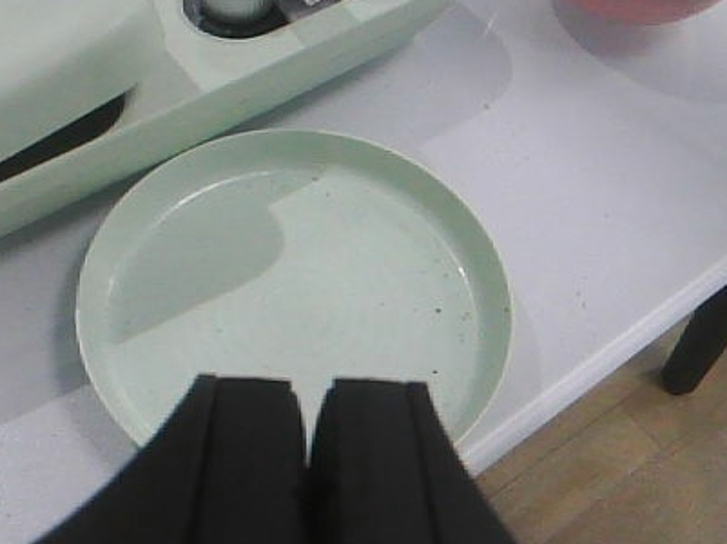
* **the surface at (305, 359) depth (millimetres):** 379
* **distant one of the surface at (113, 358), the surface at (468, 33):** surface at (468, 33)
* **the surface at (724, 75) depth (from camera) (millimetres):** 511
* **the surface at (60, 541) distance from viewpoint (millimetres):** 76
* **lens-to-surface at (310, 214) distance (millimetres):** 421
